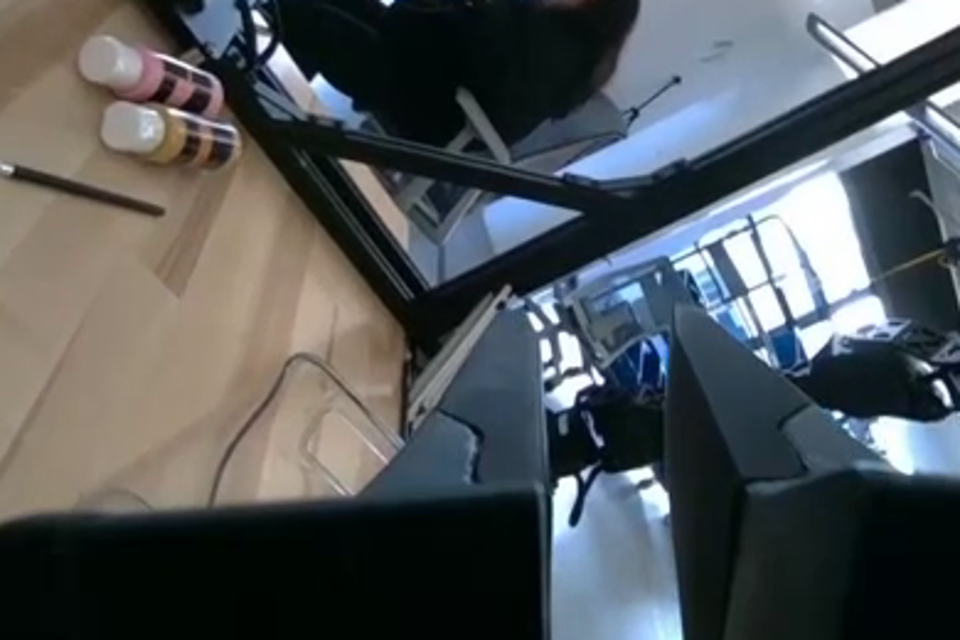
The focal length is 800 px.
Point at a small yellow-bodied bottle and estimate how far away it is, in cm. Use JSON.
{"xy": [180, 139], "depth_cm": 47.3}
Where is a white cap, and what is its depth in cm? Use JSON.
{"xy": [131, 121], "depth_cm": 44.2}
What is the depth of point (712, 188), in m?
0.692
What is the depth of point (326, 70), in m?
2.282
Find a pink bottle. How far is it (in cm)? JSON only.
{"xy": [136, 72], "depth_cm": 46.0}
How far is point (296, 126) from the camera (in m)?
0.632
